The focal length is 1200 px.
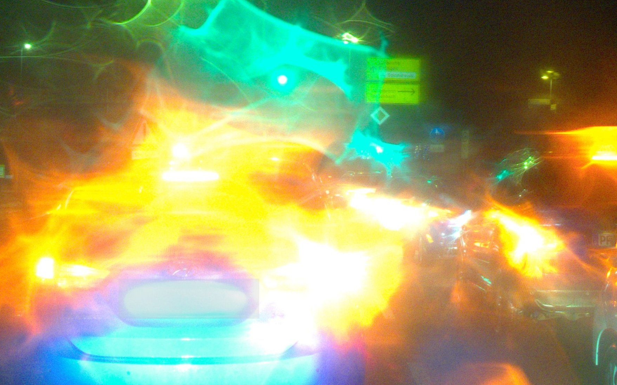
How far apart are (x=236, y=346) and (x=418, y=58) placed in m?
44.9

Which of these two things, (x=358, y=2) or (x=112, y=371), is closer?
(x=112, y=371)

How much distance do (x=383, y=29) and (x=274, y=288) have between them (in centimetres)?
4468

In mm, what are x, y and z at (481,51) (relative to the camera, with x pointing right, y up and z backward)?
(7162, 5808, -49463)

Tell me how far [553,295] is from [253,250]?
15.8ft

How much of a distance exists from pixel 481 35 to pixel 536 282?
4059 centimetres

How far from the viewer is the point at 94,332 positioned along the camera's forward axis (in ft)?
18.5

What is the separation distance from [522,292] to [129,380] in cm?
509

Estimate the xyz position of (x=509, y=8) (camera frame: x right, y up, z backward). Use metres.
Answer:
(8.21, 7.47, -48.94)

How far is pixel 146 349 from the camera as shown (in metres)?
5.61

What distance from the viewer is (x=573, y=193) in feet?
31.9

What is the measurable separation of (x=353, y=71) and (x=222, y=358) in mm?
44672

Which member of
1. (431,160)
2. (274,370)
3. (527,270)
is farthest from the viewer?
(431,160)

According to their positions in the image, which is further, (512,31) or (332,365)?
(512,31)

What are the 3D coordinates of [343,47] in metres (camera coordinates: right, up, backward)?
(1.44, 6.00, -49.74)

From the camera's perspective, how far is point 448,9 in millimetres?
49326

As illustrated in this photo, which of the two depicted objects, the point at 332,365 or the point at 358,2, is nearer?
the point at 332,365

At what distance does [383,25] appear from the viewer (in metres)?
49.6

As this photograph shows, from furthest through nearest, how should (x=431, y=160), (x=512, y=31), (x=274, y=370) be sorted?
(x=512, y=31) → (x=431, y=160) → (x=274, y=370)

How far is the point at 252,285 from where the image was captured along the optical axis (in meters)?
5.62

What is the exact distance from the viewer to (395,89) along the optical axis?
163 feet

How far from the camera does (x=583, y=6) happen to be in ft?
156

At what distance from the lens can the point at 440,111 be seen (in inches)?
1807
